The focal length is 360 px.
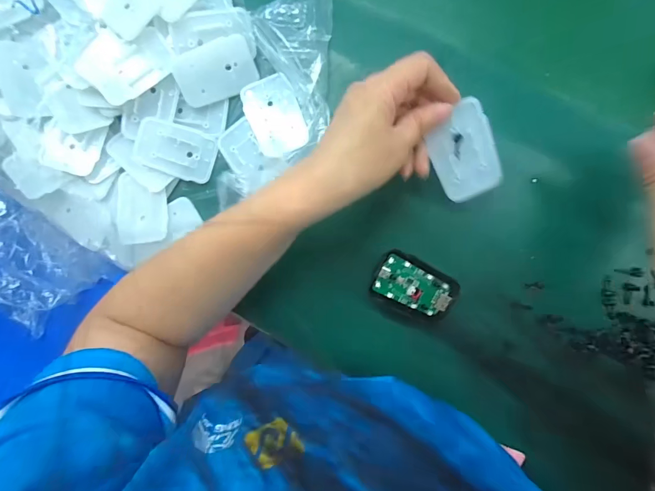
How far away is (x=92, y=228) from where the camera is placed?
1.087ft

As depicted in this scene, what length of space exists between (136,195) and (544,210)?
1.159 ft

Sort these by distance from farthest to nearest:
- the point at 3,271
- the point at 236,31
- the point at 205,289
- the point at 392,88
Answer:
the point at 3,271, the point at 236,31, the point at 205,289, the point at 392,88

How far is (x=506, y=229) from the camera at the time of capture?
310mm

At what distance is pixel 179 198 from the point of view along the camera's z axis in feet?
1.10

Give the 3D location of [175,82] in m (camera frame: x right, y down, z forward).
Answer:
(-0.134, -0.144, 0.320)

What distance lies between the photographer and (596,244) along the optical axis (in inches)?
11.54

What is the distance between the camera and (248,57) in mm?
320

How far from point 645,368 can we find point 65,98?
527 millimetres

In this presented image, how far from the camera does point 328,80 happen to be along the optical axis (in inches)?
12.45

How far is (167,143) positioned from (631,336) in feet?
1.38

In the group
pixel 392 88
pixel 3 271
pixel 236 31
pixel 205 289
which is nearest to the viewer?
pixel 392 88

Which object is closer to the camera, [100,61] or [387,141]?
[387,141]

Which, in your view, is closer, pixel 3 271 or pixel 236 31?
pixel 236 31

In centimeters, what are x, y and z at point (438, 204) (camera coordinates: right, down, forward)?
(9.9, -3.6, 32.3)

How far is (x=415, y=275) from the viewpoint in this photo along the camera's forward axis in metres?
0.29

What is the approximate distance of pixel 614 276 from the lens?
29.1cm

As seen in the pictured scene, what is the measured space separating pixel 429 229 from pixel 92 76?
1.056 feet

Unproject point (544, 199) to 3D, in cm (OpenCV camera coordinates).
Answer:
(17.9, -3.8, 29.9)

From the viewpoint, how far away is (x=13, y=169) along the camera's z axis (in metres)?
0.32

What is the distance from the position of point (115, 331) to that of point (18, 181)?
177 millimetres

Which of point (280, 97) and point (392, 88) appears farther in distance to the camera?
point (280, 97)
